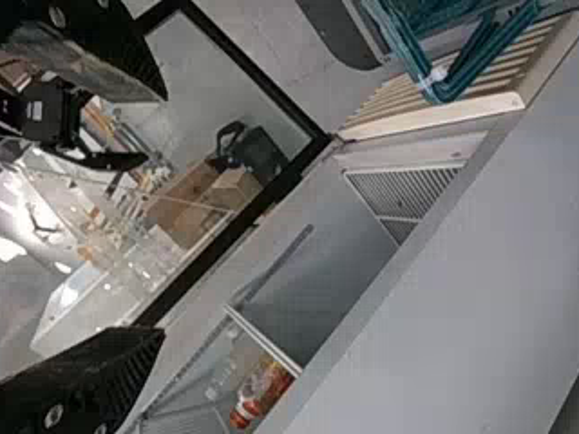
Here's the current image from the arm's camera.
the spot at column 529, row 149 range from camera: 57.7 cm
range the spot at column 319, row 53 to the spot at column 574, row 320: 100.3 cm
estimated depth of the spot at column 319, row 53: 124.4 cm
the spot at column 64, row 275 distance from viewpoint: 88.2 cm
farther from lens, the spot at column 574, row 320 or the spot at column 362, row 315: the spot at column 574, row 320
